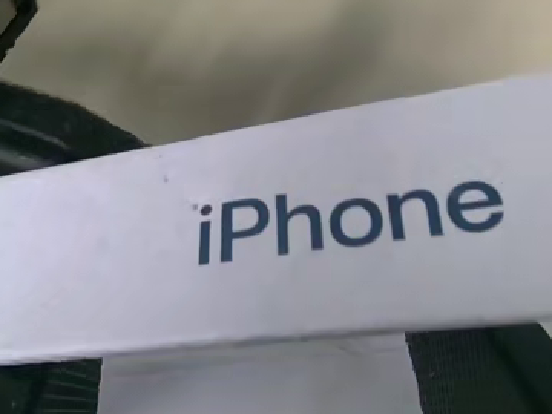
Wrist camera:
By my estimate, point (230,20) is 9 in from the camera.
The distance from the camera to point (377,28) comes out to 8 in.
Point (377,28) and point (118,201) are 6 in apart.
From point (500,324) to point (5,45) it is 4 in.
Point (420,39) is at a depth of 8 in.
The camera sees point (5,45) at a depth of 5 in.
The straight-line distance between point (302,305) and point (420,39) is 7 in.
